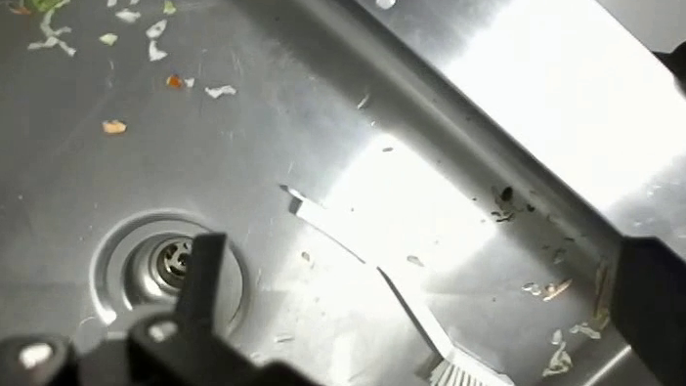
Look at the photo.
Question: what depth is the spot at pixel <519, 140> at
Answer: approx. 14.8 inches

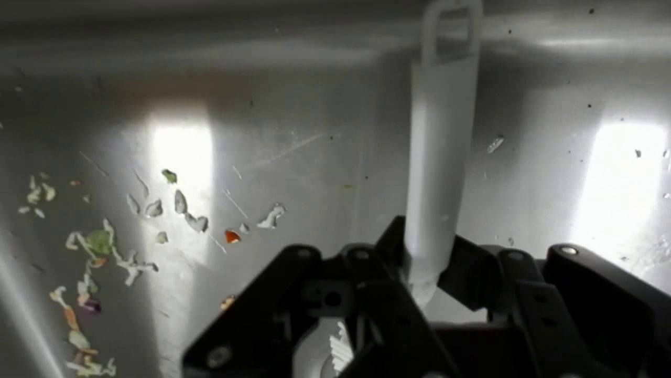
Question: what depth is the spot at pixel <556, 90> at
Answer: approx. 6.6 inches

